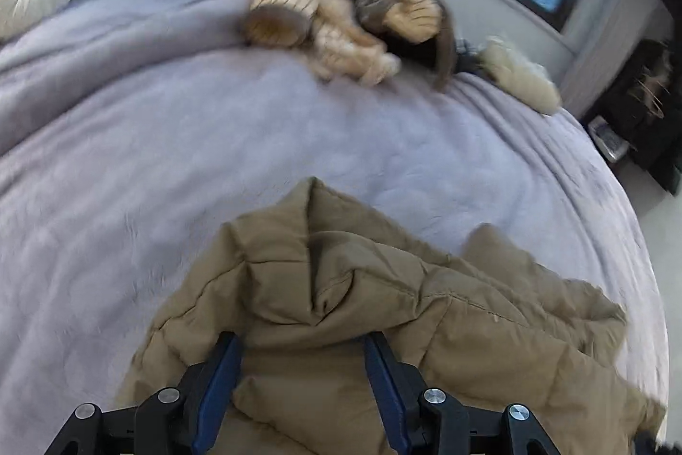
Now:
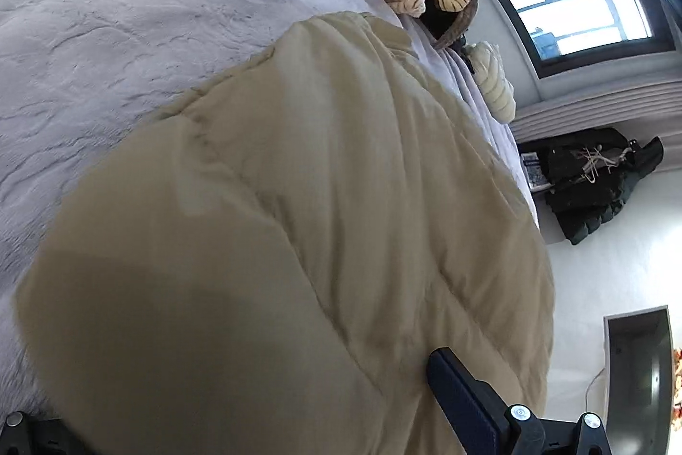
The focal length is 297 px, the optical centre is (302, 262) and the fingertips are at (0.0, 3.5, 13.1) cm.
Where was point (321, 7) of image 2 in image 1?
[252, 181]
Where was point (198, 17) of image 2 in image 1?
[135, 298]
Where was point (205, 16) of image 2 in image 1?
[140, 292]
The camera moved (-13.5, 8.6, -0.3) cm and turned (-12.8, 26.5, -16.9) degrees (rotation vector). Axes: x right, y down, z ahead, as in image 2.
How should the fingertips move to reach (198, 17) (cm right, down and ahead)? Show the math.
In image 1: (135, 298)
Lens distortion: large, but it mostly cancels out here
Without the rotation = (135, 298) rotated by (12.8, -26.5, 16.9) degrees = (-136, 124)
Shift in x = -136 - 198 = -334 px
Pixels from centre = -136 - 302 = -438 px
Depth = (focal length · move right - pixels from centre · move ahead) / shift = (297 · (-13.5) - (-438) · (-0.3)) / (-334) = (-4009.5 - 131.4) / (-334) = -4140.9 / (-334) = 12.4 cm
Right of the camera ≈ -6.2 cm
Down from the camera ≈ -14.7 cm
From the fingertips = (right, down, depth) - fingertips = (-6.2, -14.7, 12.4) - (0.0, 3.5, 13.1) = (-6.2, -18.2, -0.7) cm
If I closed now, would that point be between the fingertips? no
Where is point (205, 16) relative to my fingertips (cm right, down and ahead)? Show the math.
In image 1: (140, 292)
Lens distortion: large, but it mostly cancels out here
Without the rotation = (140, 292) rotated by (12.8, -26.5, 16.9) degrees = (-123, 118)
Shift in x = -123 - 205 = -328 px
Pixels from centre = -123 - 302 = -425 px
Depth = (focal length · move right - pixels from centre · move ahead) / shift = (297 · (-13.5) - (-425) · (-0.3)) / (-328) = (-4009.5 - 127.5) / (-328) = -4137 / (-328) = 12.6 cm
Right of the camera ≈ -5.8 cm
Down from the camera ≈ -14.9 cm
From the fingertips = (right, down, depth) - fingertips = (-5.8, -14.9, 12.6) - (0.0, 3.5, 13.1) = (-5.8, -18.4, -0.5) cm
If I closed now, would that point be between the fingertips? no
